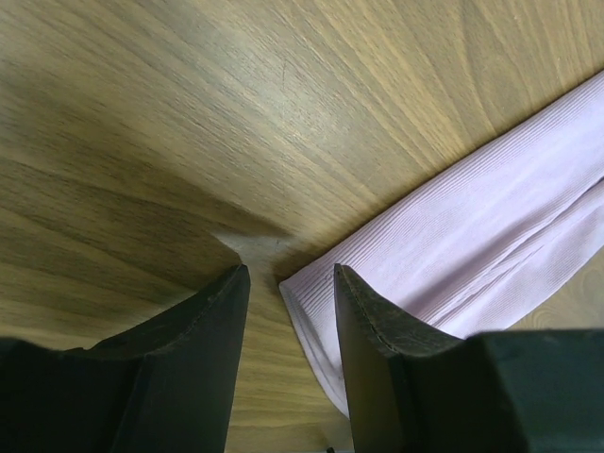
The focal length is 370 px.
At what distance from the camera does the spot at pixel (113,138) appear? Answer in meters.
0.104
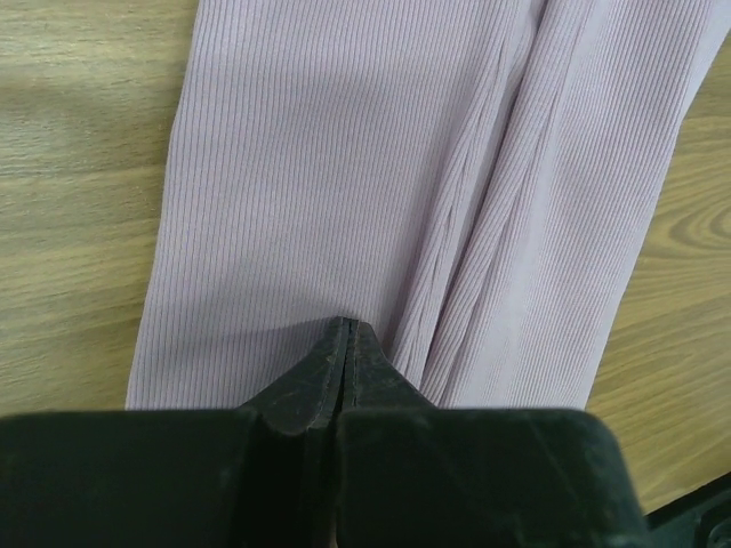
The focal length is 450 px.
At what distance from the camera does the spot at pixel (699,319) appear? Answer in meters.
0.239
